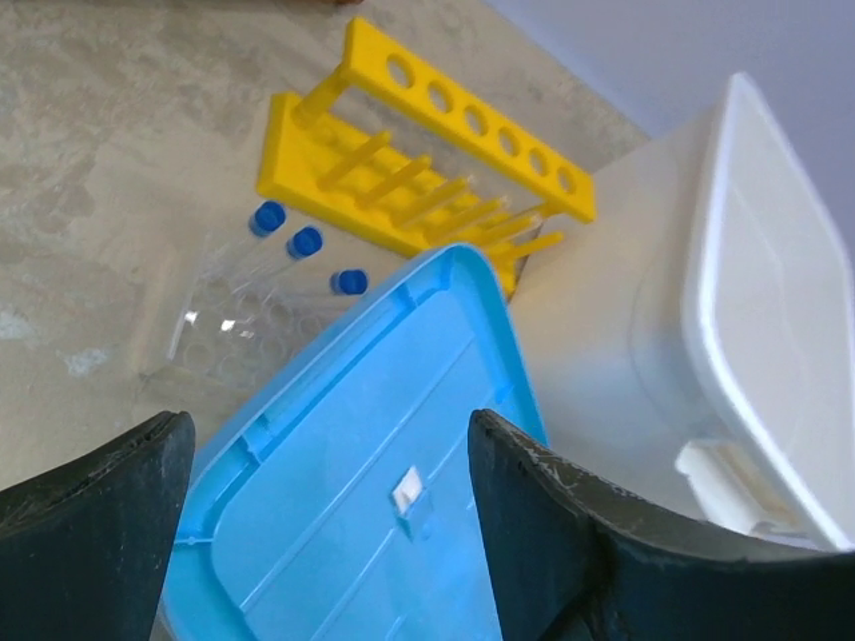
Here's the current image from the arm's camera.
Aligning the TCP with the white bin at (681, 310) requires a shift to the right.
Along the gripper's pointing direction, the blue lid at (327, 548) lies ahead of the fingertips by 1.3 centimetres.
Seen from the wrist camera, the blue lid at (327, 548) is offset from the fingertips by 0.6 centimetres to the left.
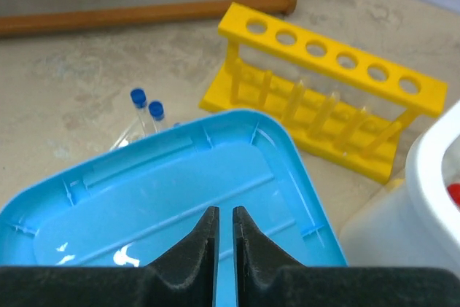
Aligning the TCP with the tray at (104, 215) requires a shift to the left.
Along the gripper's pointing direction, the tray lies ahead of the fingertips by 4.5 centimetres.
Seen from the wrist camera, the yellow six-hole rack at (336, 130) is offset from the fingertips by 12.4 centimetres to the right.
